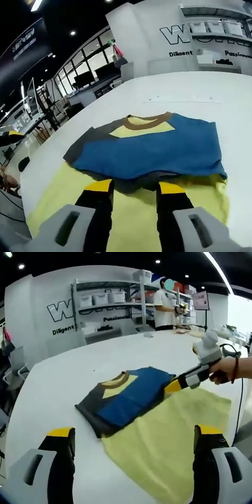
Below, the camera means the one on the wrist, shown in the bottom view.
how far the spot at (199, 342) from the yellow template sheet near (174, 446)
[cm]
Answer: 25.1
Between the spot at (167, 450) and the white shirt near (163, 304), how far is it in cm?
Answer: 171.1
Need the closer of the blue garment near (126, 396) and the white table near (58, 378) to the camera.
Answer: blue garment
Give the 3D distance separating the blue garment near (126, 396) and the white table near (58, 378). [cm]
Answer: 39.2
